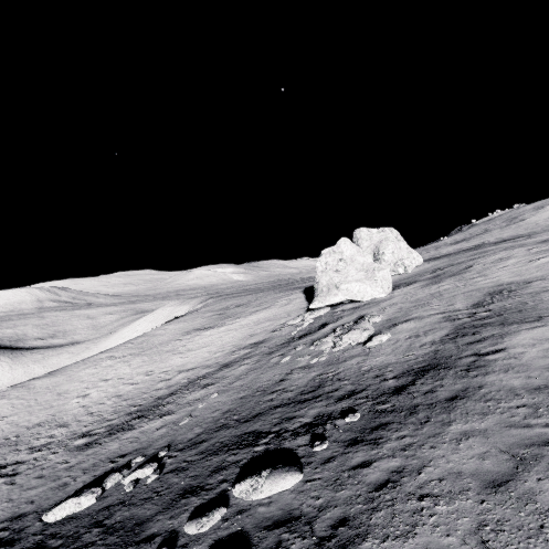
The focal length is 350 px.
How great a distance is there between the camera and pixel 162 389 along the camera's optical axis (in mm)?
28244

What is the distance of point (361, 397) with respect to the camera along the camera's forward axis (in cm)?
1300

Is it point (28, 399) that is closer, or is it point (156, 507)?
point (156, 507)

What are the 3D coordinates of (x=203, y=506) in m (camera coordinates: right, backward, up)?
(-2.00, -9.53, -6.57)

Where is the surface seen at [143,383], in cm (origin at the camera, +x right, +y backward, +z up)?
(-1224, -3190, -1027)

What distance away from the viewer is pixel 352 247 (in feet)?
112

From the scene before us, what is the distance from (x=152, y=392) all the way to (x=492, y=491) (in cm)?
2665

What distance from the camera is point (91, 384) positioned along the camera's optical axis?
35911mm

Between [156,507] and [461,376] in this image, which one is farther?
[461,376]

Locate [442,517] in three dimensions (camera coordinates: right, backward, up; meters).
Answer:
(3.06, -6.29, -4.46)

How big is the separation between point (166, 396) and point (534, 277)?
25.8 metres

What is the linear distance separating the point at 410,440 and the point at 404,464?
1.07 meters

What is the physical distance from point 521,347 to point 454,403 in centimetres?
419

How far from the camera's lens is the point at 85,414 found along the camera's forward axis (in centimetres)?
2858

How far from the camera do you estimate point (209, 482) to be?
1087 cm

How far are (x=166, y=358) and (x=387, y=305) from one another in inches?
951

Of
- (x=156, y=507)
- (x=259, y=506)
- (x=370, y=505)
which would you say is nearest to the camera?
(x=370, y=505)

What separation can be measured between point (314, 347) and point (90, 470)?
13.9 m

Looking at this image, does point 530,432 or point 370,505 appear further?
point 530,432

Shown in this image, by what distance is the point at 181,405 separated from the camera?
22.2 m

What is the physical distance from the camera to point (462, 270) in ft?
100

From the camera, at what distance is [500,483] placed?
263 inches

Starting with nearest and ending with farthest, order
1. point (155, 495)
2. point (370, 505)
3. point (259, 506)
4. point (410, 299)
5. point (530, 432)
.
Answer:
point (370, 505) → point (530, 432) → point (259, 506) → point (155, 495) → point (410, 299)
